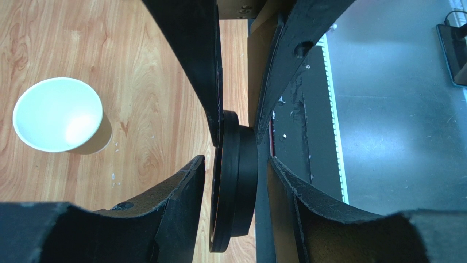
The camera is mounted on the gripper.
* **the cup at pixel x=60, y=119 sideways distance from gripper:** left 24 cm
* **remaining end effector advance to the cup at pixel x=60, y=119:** 14 cm
